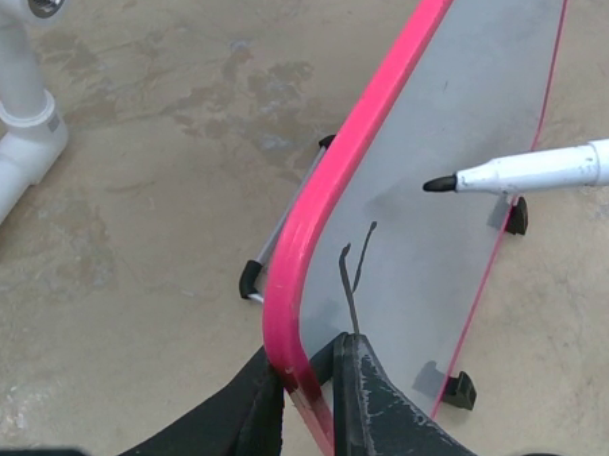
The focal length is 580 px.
> Where along the depth axis is the spot at pixel (155, 139), counting from the camera?
(A) 444 mm (B) 154 mm (C) 261 mm
A
> Is the spot at pixel (436, 99) farther from the camera than the spot at pixel (192, 355), or is it the other way around?
(A) the spot at pixel (192, 355) (B) the spot at pixel (436, 99)
A
> depth check: the spot at pixel (412, 127) beyond the spot at pixel (60, 205)?
(A) No (B) Yes
A
> Which has the larger distance to the camera, the spot at pixel (563, 116) or the spot at pixel (543, 373)?
(A) the spot at pixel (543, 373) (B) the spot at pixel (563, 116)
B
